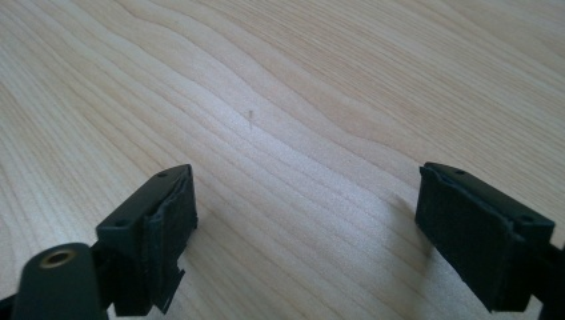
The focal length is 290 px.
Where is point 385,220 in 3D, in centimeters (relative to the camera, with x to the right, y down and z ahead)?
(3.8, 2.2, 10.6)

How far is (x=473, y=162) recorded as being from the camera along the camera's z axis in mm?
117

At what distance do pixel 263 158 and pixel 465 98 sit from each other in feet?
0.321

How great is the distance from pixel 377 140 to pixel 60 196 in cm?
12.6

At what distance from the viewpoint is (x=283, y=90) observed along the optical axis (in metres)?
0.133

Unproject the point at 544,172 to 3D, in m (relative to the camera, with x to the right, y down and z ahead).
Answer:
(0.105, 0.005, 0.115)

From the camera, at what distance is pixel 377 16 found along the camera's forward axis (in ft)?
0.521

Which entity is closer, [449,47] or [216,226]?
[216,226]

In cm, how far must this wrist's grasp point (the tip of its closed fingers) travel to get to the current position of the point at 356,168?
2.2

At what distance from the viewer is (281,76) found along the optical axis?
0.137m

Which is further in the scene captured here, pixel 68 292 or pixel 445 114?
pixel 445 114

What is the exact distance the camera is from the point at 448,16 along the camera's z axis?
159 mm

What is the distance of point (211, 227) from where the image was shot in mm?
104

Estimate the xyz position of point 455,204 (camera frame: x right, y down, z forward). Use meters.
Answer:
(0.045, 0.011, 0.075)

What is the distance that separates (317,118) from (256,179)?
0.128ft

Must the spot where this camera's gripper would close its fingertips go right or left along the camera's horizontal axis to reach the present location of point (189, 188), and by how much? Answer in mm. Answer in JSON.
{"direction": "left", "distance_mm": 36}

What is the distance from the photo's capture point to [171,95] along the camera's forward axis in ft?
0.431

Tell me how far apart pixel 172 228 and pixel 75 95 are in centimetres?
10.1

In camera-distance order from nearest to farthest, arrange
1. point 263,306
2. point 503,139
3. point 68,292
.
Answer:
point 68,292
point 263,306
point 503,139

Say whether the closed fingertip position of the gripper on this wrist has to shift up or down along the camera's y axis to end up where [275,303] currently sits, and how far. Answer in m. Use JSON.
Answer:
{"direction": "down", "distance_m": 0.038}

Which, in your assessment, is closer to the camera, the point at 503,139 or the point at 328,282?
the point at 328,282

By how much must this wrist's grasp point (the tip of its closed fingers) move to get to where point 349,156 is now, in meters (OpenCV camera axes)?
(0.019, -0.010, 0.005)

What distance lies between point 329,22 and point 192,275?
14.0 cm

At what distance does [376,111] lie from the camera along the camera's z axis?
0.421 ft

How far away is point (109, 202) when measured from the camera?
10.8 cm

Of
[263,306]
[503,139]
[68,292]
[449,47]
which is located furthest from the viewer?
[449,47]

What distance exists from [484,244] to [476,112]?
8.4 centimetres
